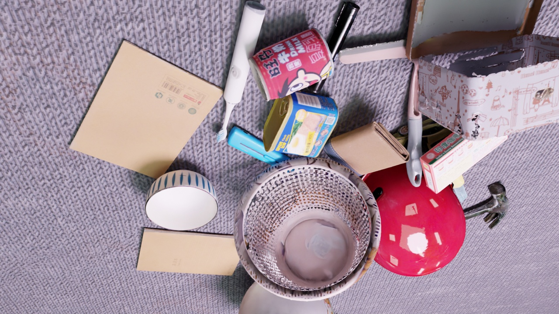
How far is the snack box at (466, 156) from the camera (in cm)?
63.9
